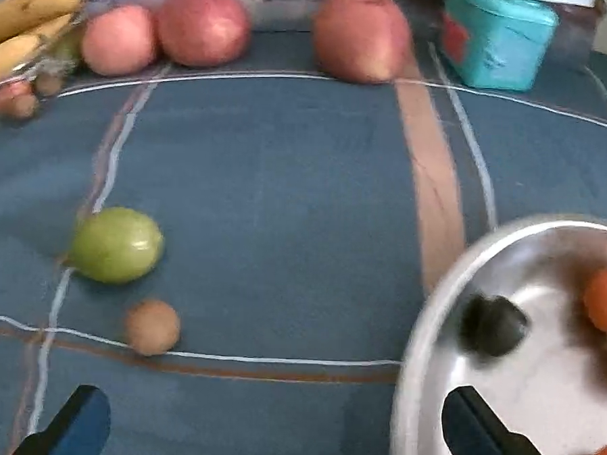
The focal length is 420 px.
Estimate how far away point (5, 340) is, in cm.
19.2
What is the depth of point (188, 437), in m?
0.17
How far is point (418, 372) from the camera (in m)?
0.14
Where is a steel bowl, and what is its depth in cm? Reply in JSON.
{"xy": [558, 389], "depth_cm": 16.3}
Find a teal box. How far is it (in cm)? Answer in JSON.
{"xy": [495, 39], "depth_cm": 24.1}
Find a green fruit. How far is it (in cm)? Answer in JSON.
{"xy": [115, 246], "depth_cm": 18.7}
